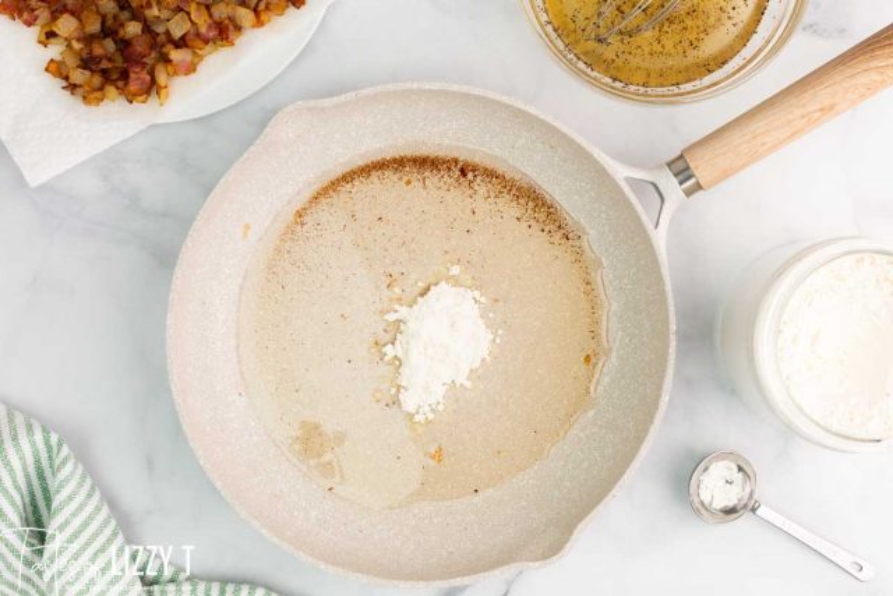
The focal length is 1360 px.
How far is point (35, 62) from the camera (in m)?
0.685
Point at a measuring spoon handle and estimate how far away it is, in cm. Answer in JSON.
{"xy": [816, 543], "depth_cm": 71.9}
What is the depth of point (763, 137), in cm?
63.4
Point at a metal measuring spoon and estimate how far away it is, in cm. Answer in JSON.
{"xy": [768, 514], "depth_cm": 71.5}
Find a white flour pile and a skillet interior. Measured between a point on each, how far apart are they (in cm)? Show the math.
White flour pile: pixel (437, 346), depth ≈ 68.8 cm
Skillet interior: pixel (437, 522), depth ≈ 70.8 cm
Difference in the image plane ≈ 9.2 cm
Depth difference = 70.8 - 68.8 = 2.0 cm
Distance = √(difference in the image plane² + depth difference²) = √(9.2² + 2.0²) = 9.4 cm
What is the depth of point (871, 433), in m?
0.665
